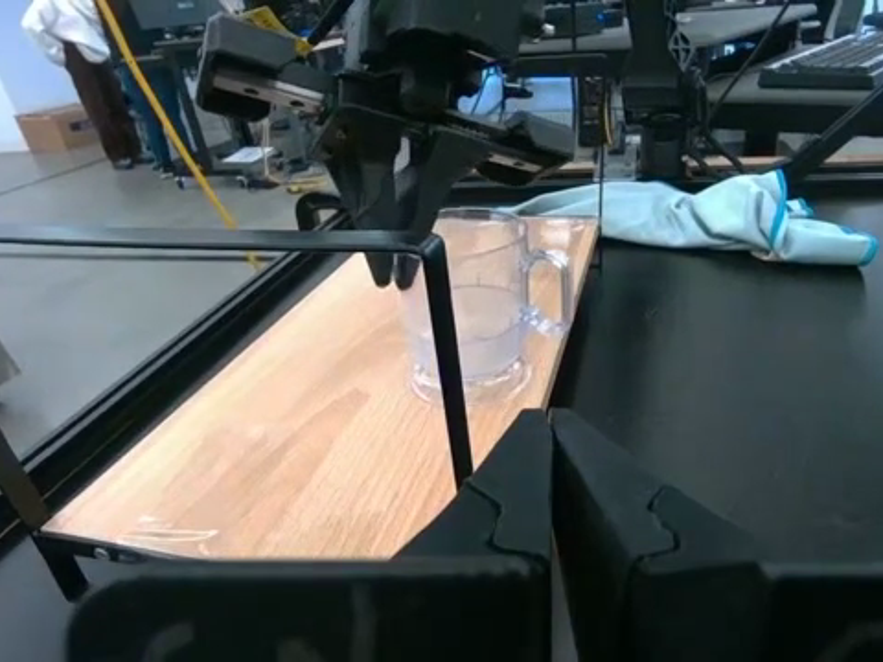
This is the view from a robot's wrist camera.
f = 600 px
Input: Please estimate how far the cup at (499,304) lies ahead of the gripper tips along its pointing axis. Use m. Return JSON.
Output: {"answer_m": 0.215}
